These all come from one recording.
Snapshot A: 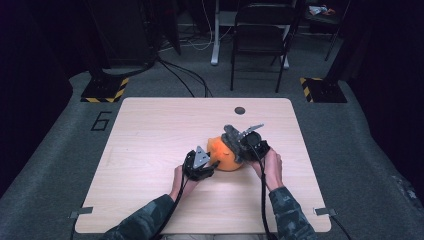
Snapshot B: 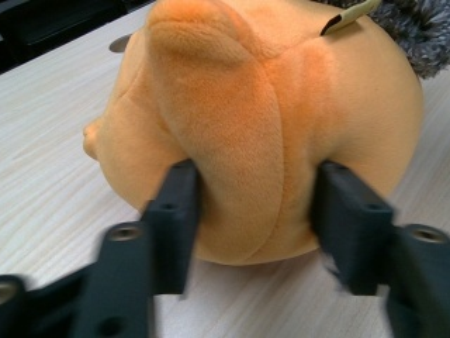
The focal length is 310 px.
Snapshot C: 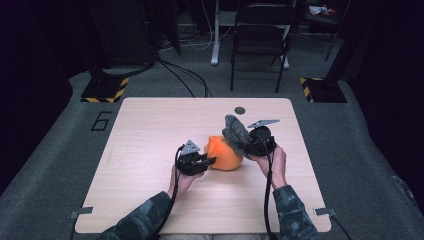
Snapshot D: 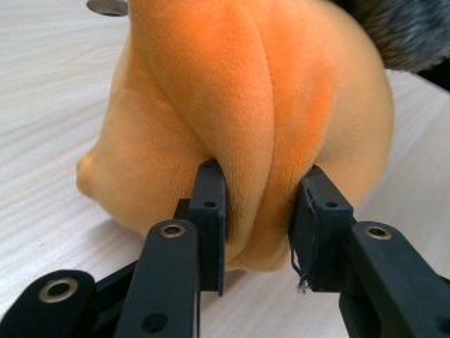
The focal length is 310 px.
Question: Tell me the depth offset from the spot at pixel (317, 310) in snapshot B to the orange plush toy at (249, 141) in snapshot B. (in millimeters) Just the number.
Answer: -35

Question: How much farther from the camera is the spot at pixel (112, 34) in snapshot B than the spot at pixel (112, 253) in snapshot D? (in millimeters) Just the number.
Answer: 230

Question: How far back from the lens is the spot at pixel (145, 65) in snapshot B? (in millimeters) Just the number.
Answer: 91

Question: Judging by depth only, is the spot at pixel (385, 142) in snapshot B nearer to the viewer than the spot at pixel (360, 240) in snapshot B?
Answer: no

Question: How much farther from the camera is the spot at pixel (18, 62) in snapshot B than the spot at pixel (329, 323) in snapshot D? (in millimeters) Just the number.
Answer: 1038

